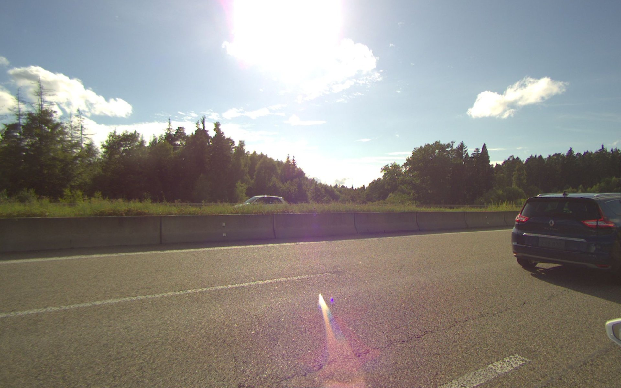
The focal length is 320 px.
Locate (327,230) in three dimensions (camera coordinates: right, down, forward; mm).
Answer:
(548, 1206, 11898)

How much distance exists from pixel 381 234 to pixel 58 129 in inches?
2492

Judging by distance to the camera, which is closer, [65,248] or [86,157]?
[65,248]

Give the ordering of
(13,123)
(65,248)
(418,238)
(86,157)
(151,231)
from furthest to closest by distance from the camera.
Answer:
(86,157) → (13,123) → (418,238) → (151,231) → (65,248)

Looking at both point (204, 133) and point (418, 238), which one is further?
point (204, 133)

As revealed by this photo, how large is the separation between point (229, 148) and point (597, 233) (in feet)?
247

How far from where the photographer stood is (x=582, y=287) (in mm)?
4829

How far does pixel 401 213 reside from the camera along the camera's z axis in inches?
555

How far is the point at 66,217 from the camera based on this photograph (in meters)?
8.07

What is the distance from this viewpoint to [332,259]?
7.17 m

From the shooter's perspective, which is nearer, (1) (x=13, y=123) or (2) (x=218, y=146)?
(1) (x=13, y=123)

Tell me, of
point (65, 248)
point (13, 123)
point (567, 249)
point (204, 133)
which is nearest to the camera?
point (567, 249)

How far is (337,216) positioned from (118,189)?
5867cm

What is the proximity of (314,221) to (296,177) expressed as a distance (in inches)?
2519

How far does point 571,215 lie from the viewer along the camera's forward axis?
495cm

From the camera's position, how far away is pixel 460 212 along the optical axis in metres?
16.2

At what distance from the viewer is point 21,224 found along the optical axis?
7630 mm

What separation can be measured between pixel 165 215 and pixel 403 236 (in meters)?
7.76

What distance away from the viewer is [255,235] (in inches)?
411

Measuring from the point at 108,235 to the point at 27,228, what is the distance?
5.42 feet

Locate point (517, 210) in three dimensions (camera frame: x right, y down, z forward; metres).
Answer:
(3.29, 0.22, 5.11)

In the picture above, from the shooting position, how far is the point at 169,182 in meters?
64.1

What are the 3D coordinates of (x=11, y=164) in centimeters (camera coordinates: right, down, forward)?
(-4675, -480, 4947)
